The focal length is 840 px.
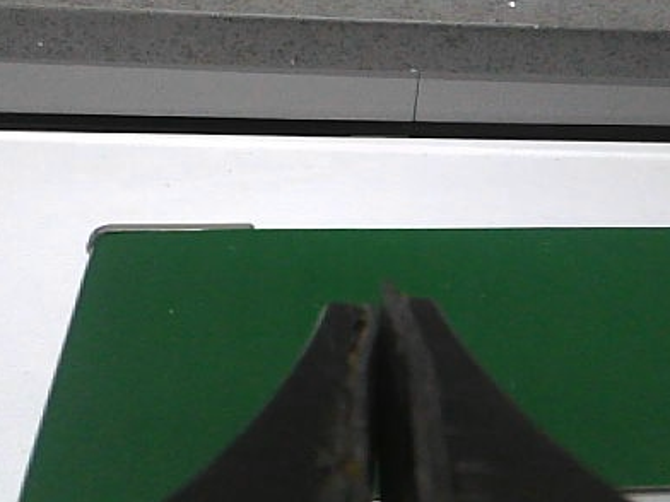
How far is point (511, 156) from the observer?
1.955 feet

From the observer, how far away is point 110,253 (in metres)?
0.405

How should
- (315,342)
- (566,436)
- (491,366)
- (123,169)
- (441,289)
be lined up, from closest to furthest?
(315,342) → (566,436) → (491,366) → (441,289) → (123,169)

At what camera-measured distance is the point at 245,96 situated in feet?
1.943

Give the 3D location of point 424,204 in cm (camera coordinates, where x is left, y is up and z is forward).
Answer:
(-5.9, 3.1, 55.3)

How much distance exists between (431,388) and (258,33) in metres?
0.490

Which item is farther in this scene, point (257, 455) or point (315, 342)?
point (315, 342)

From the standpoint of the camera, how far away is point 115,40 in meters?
0.556

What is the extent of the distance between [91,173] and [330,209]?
0.162 metres

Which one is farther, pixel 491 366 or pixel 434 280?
pixel 434 280

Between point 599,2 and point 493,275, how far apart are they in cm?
28.0

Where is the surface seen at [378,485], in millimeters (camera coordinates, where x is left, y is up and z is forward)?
(-6, -31, 117)

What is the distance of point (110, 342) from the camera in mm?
367

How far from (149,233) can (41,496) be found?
142mm

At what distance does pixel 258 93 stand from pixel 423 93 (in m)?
0.117

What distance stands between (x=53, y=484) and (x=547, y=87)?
0.421m

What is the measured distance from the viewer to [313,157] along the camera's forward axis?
588mm

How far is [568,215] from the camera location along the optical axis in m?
0.548

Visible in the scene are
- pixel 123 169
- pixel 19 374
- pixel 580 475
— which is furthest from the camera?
pixel 123 169

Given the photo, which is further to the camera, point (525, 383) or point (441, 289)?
point (441, 289)

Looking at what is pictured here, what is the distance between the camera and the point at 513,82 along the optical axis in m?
0.585

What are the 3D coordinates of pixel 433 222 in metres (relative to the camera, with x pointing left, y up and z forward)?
(-0.063, 0.018, 0.538)

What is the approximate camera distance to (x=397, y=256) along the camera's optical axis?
0.410m
